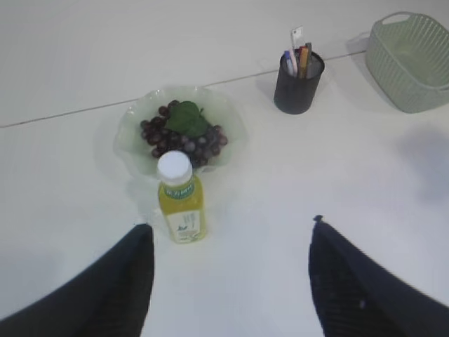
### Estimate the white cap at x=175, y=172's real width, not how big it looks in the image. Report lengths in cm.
around 4 cm

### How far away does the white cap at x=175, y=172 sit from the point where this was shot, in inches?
around 16 in

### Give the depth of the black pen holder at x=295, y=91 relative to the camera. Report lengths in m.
around 0.67 m

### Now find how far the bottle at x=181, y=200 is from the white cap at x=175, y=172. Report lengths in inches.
around 2 in

